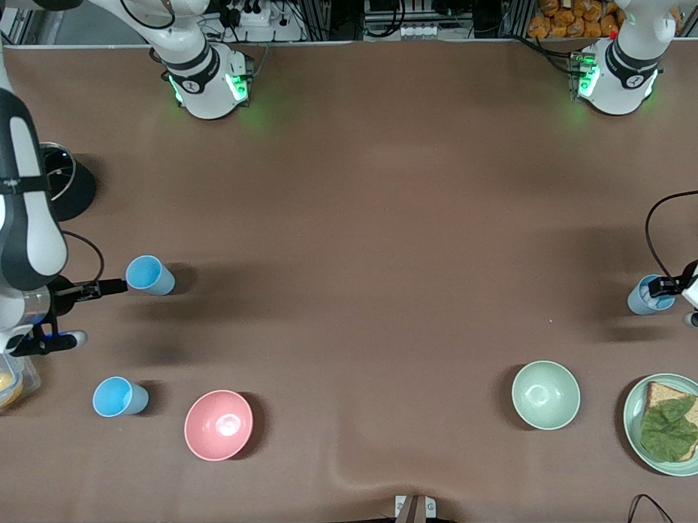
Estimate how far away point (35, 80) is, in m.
1.335
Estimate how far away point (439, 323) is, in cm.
108.0
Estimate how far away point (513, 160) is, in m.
1.218
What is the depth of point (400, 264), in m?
1.134
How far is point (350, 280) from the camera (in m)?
1.125
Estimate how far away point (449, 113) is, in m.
1.257
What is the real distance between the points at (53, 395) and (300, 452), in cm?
54.4
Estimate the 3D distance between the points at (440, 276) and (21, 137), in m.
0.767
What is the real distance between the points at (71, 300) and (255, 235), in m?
0.413
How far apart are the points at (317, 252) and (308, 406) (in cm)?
34.6
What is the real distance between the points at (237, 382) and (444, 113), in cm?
80.8
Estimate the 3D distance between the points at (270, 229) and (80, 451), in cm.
59.9
